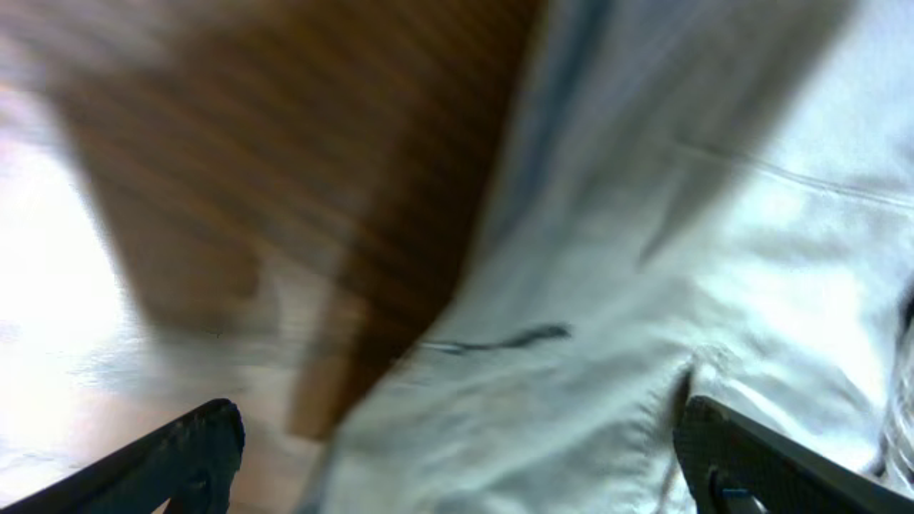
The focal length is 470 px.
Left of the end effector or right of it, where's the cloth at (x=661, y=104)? The cloth at (x=661, y=104)? right.
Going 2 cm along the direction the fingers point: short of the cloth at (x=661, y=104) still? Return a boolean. true
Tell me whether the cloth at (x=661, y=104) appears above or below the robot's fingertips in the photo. In the photo, the cloth at (x=661, y=104) is above the robot's fingertips.
